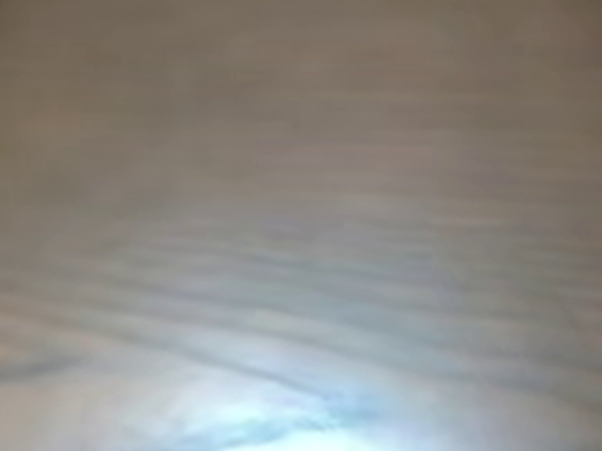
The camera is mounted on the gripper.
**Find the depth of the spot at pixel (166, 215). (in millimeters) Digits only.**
307

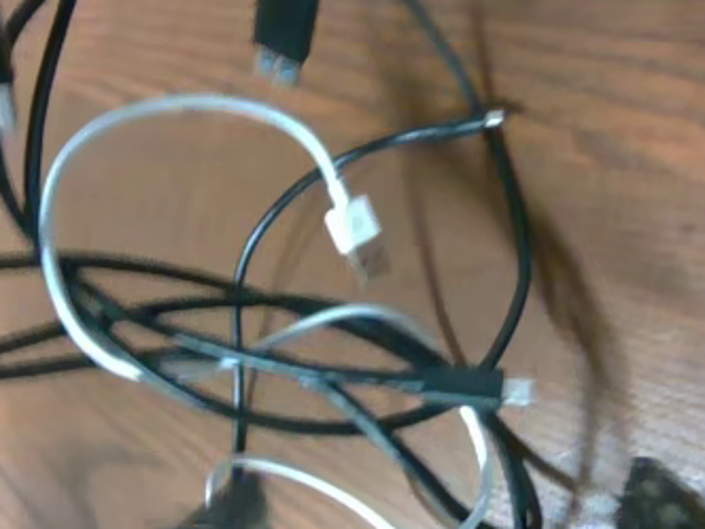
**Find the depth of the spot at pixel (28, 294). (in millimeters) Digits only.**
480

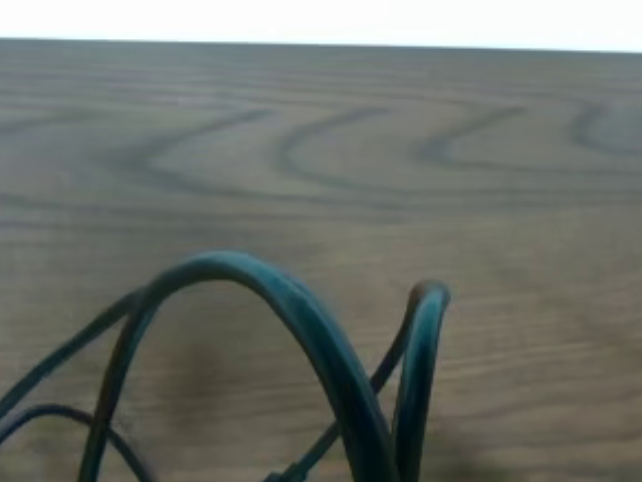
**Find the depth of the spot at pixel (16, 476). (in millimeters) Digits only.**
343

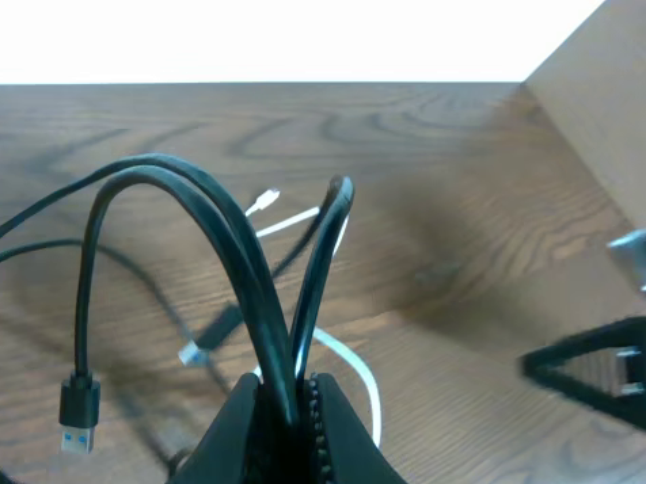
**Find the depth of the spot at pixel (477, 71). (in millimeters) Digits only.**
794

